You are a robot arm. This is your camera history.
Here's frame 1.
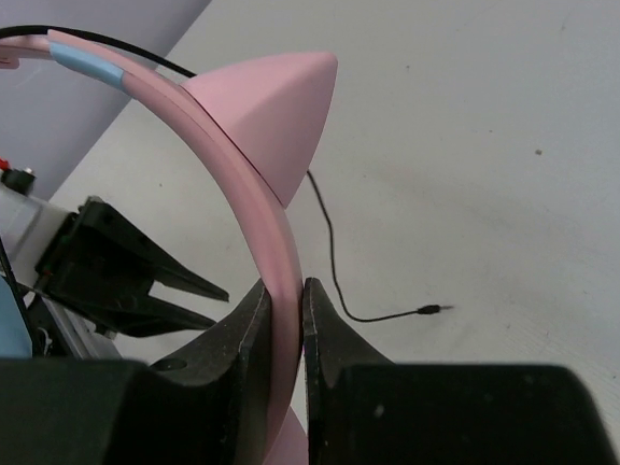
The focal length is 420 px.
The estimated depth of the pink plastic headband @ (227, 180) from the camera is 114 millimeters.
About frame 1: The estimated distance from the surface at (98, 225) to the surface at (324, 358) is 272 millimeters.
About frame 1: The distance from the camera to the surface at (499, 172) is 437 millimeters.
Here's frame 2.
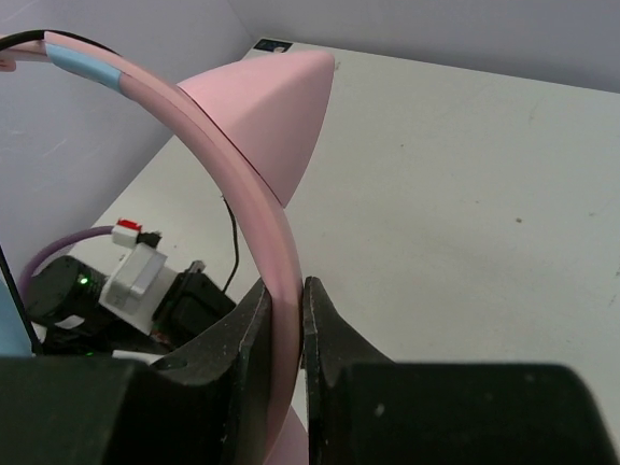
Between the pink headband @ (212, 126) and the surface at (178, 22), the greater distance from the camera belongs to the surface at (178, 22).
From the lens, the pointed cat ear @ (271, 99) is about 122 millimeters away.
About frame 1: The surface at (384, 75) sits 562 millimeters from the camera.
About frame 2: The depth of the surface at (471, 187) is 548 millimeters.
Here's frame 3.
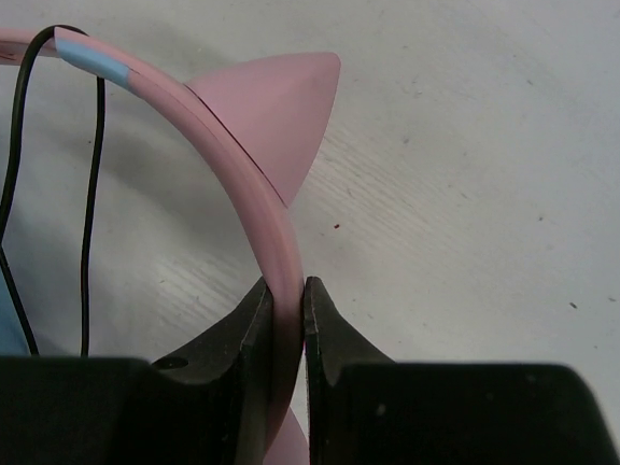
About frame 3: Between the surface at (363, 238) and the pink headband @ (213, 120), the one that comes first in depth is the pink headband @ (213, 120).
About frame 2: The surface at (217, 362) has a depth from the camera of 75 millimeters.
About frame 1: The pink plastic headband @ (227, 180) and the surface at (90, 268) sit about 232 millimeters from each other.
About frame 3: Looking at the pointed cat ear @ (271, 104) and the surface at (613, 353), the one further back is the surface at (613, 353).
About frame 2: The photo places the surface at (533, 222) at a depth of 491 millimeters.
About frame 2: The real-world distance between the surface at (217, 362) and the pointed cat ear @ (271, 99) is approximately 78 millimeters.
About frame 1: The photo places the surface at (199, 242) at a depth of 585 millimeters.
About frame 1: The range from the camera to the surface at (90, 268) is 300 millimeters.
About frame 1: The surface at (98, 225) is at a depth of 301 millimeters.
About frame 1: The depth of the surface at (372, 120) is 541 millimeters.
